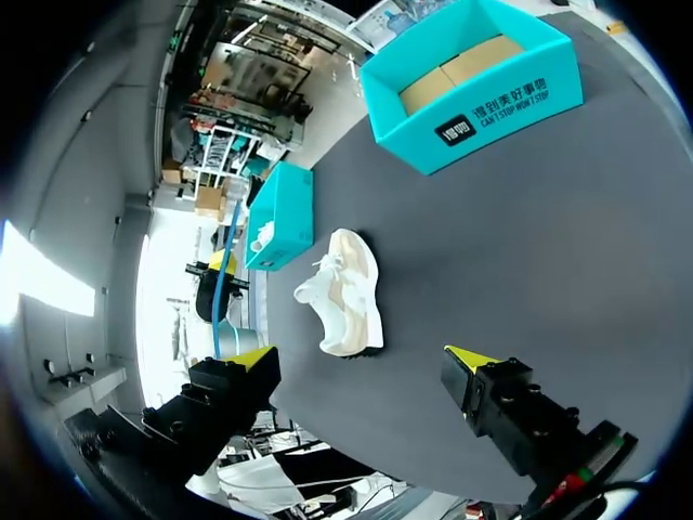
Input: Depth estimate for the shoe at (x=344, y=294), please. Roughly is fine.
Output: The camera is 43 centimeters from the shoe at (x=344, y=294).
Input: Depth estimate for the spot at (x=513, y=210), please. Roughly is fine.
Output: The camera is 28 centimeters from the spot at (x=513, y=210).
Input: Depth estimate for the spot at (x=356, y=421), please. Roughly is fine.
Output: The camera is 49 centimeters from the spot at (x=356, y=421).
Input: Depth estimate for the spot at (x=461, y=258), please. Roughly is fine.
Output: The camera is 35 centimeters from the spot at (x=461, y=258).
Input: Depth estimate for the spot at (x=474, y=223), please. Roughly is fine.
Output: The camera is 33 centimeters from the spot at (x=474, y=223).
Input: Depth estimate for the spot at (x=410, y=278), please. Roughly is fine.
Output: The camera is 42 centimeters from the spot at (x=410, y=278).
